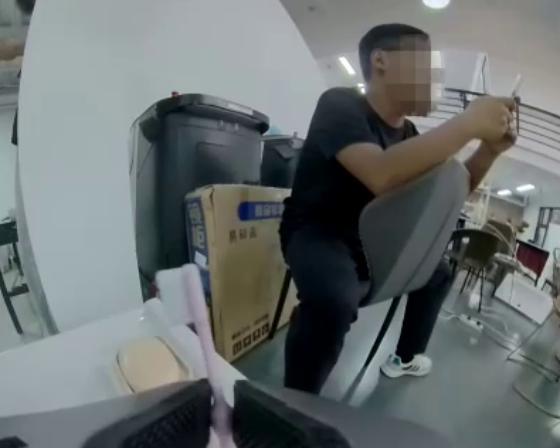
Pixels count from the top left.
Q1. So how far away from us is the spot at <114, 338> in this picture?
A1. 19.8 centimetres

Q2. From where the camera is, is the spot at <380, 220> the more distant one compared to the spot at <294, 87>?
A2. No

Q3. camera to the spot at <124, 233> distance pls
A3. 43.7 centimetres

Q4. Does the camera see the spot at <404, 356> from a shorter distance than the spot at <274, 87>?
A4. Yes

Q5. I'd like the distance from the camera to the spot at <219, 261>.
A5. 68.4 centimetres

